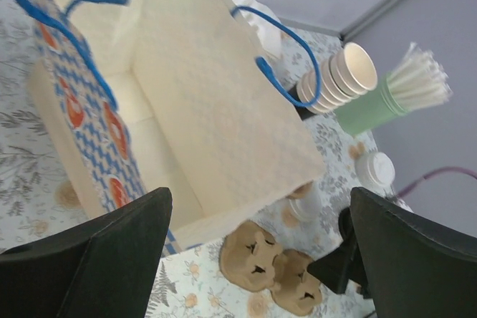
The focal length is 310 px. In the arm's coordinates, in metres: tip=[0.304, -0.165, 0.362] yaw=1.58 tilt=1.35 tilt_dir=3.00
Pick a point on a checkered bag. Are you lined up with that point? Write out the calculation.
Checkered bag: at (87, 99)
Where the gripper would land if lowered vertically: (115, 251)
Gap right in the picture ≈ -0.081 m
Gap up in the picture ≈ 0.100 m
Picture right, in the arm's axes = (cos(yaw), sin(yaw)) = (cos(1.58), sin(1.58)) = (-0.009, 1.000)
Picture up, in the arm's axes = (-sin(yaw), cos(yaw)) = (-1.000, -0.009)
Move = gap right × picture right + gap up × picture up = -0.081 × (-0.009, 1.000) + 0.100 × (-1.000, -0.009) = (-0.099, -0.082) m
New position = tip + move = (0.304, -0.165) + (-0.099, -0.082) = (0.205, -0.247) m
Length of the move = √((-0.099)² + (-0.082)²) = 0.129 m
Lined up (within 0.02 m)? 0.129 ≥ 0.02, so no
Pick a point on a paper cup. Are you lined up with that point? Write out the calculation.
Paper cup: at (352, 66)
Where the gripper would land if lowered vertically: (115, 251)
Gap right in the picture ≈ 0.280 m
Gap up in the picture ≈ 0.303 m
Picture right, in the arm's axes = (cos(yaw), sin(yaw)) = (cos(1.58), sin(1.58)) = (-0.009, 1.000)
Picture up, in the arm's axes = (-sin(yaw), cos(yaw)) = (-1.000, -0.009)
Move = gap right × picture right + gap up × picture up = 0.280 × (-0.009, 1.000) + 0.303 × (-1.000, -0.009) = (-0.306, 0.277) m
New position = tip + move = (0.304, -0.165) + (-0.306, 0.277) = (-0.002, 0.112) m
Length of the move = √((-0.306)² + 0.277²) = 0.413 m
Lined up (within 0.02 m)? 0.413 ≥ 0.02, so no
